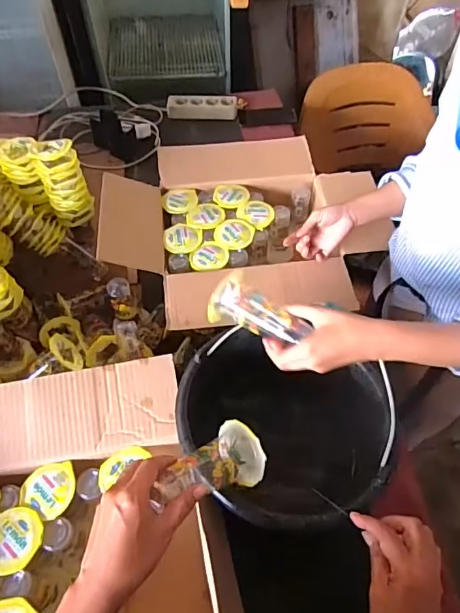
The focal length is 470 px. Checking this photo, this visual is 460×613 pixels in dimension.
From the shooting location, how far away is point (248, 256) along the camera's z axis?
92.4 cm

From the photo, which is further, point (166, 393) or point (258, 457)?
point (166, 393)

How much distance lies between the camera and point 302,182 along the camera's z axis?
3.361ft

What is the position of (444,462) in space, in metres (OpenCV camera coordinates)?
(0.671, 0.490, 1.465)

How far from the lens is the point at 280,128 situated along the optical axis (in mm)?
1320

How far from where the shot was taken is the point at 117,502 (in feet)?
1.404

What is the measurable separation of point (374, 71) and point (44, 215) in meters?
1.148

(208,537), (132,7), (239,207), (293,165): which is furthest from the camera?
(132,7)

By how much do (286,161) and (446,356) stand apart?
0.685 metres

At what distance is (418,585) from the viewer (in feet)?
1.458

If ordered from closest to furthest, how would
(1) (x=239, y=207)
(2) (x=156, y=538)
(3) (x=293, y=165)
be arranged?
(2) (x=156, y=538)
(1) (x=239, y=207)
(3) (x=293, y=165)

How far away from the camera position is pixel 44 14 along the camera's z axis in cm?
124.9

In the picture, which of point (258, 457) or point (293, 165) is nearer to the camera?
point (258, 457)

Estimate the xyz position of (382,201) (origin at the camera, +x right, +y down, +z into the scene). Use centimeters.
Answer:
(26.0, -17.9, 80.0)

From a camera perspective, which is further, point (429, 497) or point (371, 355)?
point (429, 497)

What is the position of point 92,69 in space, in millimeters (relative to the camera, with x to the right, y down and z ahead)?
(-400, -689, 1366)

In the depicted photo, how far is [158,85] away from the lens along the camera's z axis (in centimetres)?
154.8

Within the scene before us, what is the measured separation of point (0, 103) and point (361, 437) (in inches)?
58.59

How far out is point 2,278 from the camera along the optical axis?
781 mm

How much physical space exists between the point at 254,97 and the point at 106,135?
1.435 feet

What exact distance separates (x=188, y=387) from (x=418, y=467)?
46.04 inches

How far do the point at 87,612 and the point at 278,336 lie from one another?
335 mm

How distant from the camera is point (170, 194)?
98.1cm
